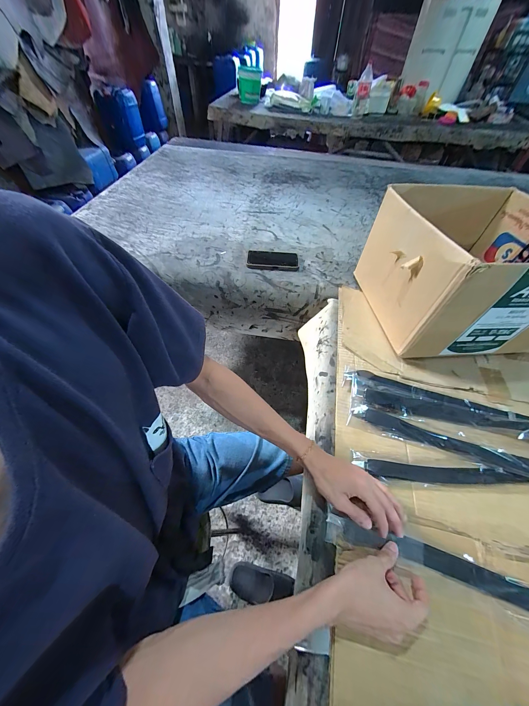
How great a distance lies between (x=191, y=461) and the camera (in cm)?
51.2

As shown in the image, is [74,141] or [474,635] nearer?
[474,635]

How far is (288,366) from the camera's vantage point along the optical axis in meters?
1.462

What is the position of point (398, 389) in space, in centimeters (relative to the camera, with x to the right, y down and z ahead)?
(28.3, 7.8, 51.0)

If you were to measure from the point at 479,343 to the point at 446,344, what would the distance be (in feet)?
0.263

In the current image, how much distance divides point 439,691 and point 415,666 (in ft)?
0.095

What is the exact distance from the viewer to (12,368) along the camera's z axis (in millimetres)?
150

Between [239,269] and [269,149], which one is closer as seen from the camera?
[239,269]

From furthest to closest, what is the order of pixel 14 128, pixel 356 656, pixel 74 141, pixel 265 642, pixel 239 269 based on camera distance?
pixel 74 141
pixel 14 128
pixel 239 269
pixel 356 656
pixel 265 642

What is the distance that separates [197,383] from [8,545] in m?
0.272

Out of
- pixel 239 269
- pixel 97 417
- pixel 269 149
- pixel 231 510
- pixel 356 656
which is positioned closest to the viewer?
pixel 97 417

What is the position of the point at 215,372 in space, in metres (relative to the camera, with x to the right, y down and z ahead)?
(-0.081, 0.032, 0.397)

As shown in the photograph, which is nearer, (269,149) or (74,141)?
(269,149)

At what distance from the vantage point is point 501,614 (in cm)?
32.4

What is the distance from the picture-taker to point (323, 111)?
1.922 m

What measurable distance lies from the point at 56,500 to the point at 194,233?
2.850ft

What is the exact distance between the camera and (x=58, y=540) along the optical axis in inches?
6.14

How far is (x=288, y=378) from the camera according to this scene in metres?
1.437

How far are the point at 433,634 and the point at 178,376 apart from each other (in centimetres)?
48.3

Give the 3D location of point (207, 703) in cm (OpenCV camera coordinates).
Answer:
(-5.5, 33.4, 23.0)

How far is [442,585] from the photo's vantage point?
0.341m

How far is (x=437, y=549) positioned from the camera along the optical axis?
360 millimetres

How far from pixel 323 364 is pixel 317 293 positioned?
0.779 feet
